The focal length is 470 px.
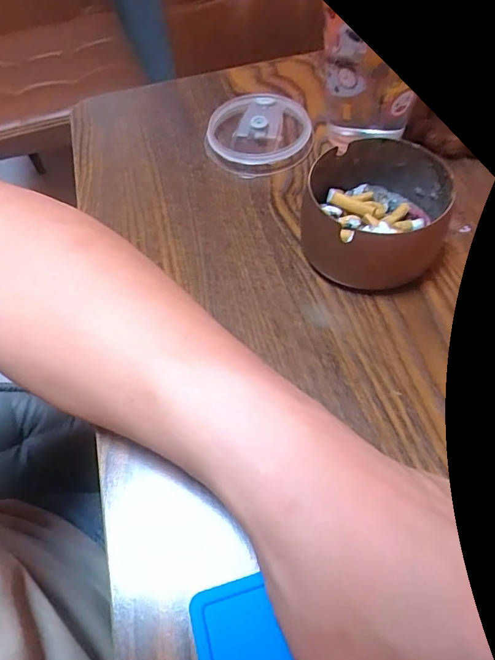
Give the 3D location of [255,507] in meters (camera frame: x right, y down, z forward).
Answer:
(0.003, 0.061, 0.162)

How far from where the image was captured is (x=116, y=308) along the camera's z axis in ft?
0.68

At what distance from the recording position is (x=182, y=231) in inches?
12.91

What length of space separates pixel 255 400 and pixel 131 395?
52mm

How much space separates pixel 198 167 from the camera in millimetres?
364

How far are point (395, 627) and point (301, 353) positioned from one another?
0.15 metres

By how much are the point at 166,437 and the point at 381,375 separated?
0.13 m

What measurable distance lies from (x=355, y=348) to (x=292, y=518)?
0.432 ft

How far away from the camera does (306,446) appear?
16.7 cm

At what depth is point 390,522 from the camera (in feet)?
0.51

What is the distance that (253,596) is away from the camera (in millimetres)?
203

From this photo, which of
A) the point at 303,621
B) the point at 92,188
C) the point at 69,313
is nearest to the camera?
the point at 303,621

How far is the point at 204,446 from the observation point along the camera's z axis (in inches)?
6.82

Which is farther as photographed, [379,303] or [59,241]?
[379,303]

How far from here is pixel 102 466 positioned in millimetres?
241

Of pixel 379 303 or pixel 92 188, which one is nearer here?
pixel 379 303

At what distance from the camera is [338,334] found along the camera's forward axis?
27.2cm

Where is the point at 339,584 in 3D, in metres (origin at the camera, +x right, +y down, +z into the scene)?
(0.029, 0.080, 0.147)

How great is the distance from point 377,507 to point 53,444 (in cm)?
47.7

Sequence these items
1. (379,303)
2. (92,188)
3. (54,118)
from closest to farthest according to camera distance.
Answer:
(379,303)
(92,188)
(54,118)

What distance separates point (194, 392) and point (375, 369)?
122mm

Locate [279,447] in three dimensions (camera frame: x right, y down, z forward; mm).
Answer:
(11, 42, 166)

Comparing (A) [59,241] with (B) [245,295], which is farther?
(B) [245,295]
